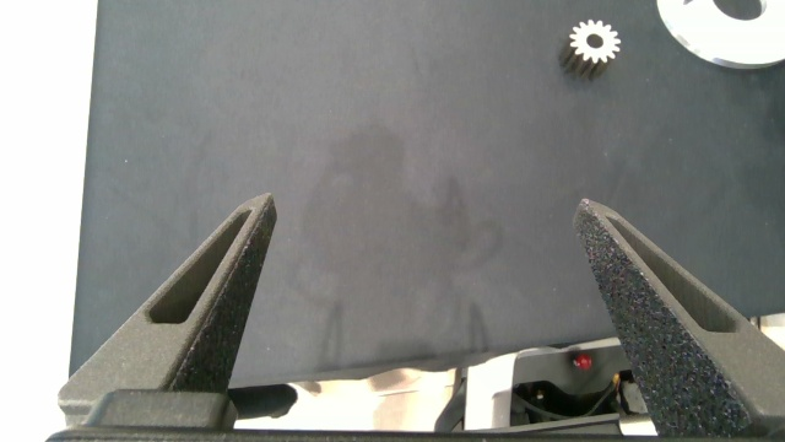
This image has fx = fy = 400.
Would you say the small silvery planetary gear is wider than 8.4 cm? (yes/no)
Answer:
No
